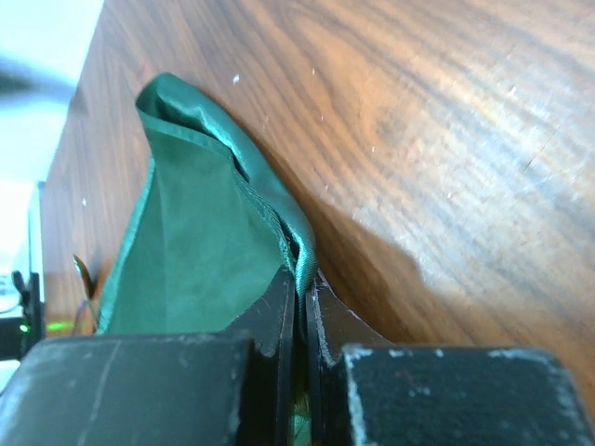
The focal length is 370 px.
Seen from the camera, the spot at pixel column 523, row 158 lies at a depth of 0.106 metres.
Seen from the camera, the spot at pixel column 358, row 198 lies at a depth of 0.147 metres.
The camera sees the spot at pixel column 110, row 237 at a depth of 0.361 metres.
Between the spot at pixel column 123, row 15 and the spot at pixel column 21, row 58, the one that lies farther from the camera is the spot at pixel column 21, row 58.
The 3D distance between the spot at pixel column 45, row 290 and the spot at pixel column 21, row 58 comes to 0.340 metres.
